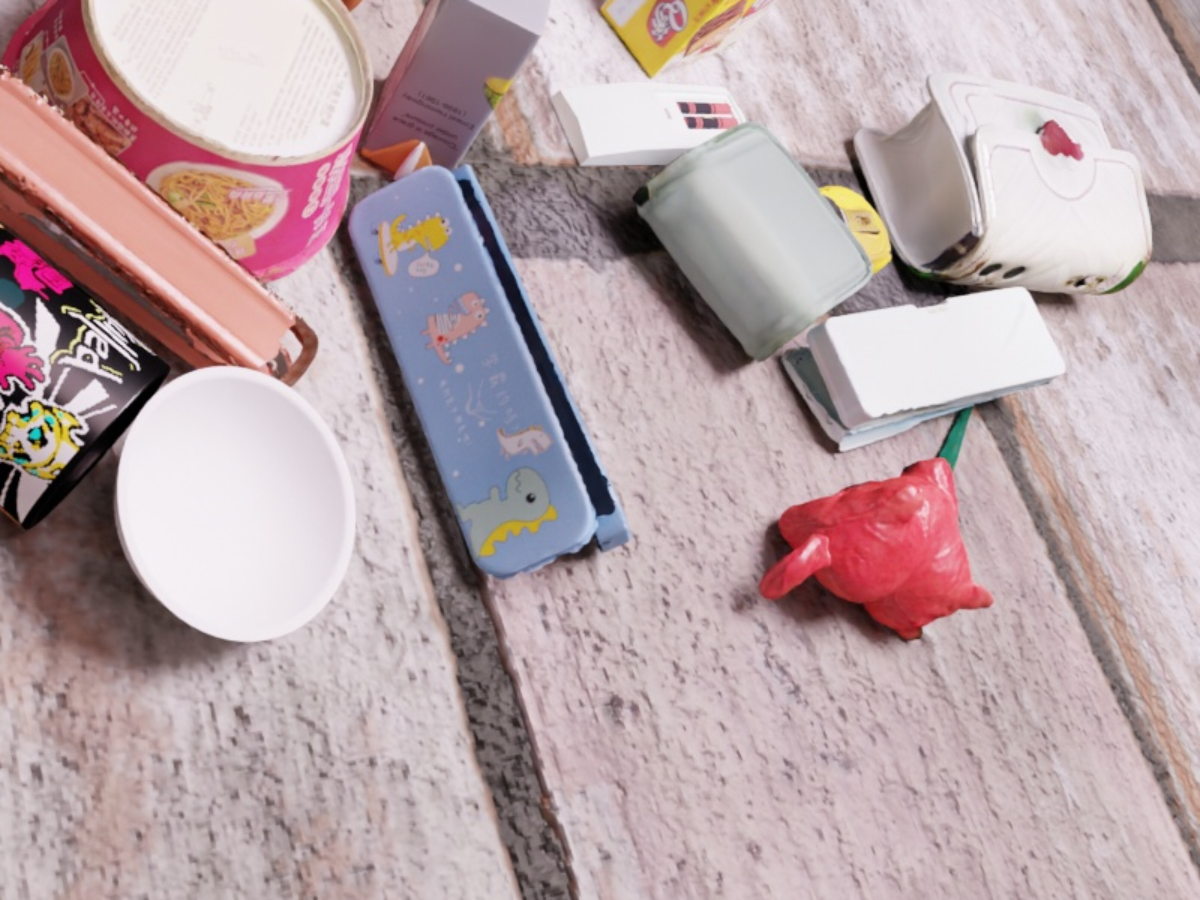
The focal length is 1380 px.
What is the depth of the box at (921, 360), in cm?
84.8
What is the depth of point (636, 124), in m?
0.844
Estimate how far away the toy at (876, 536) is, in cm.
72.4
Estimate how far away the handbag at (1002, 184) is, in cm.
96.3
